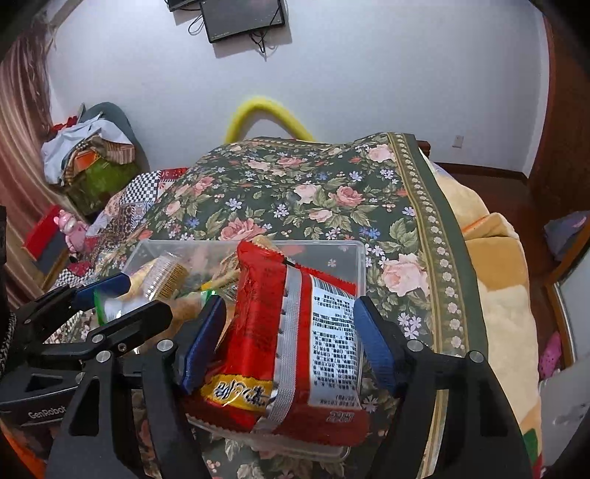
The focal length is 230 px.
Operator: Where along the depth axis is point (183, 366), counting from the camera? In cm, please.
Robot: about 6.5cm
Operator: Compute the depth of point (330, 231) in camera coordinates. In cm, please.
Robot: about 28.5cm
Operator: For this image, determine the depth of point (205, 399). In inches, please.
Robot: about 2.6in
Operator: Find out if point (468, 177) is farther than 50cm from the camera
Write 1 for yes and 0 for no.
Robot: 1
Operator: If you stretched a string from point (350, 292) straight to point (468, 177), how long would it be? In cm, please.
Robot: about 174.0cm
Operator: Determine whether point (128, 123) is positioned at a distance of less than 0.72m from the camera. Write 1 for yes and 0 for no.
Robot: 0
